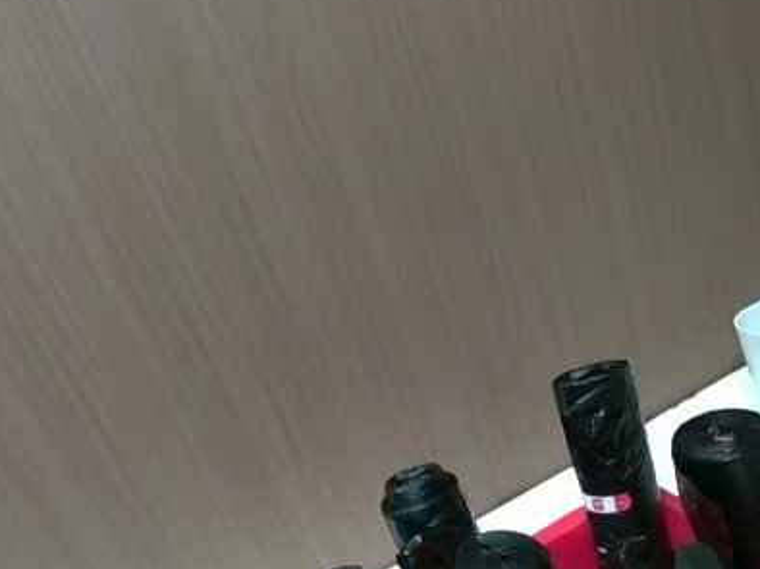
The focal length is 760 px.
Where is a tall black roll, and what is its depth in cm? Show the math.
Location: (595, 394)
Endpoints: (586, 507), (657, 490)
Size in the image = sqrt((657 - 586)^2 + (507 - 490)^2) = 73 px
Actual size ≈ 4.3 cm
Distance = focal length * actual size / size in the image = 760 * 4.3 / 73 = 44.8 cm
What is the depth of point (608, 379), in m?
0.429
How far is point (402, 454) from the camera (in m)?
0.601
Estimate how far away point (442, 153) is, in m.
0.571
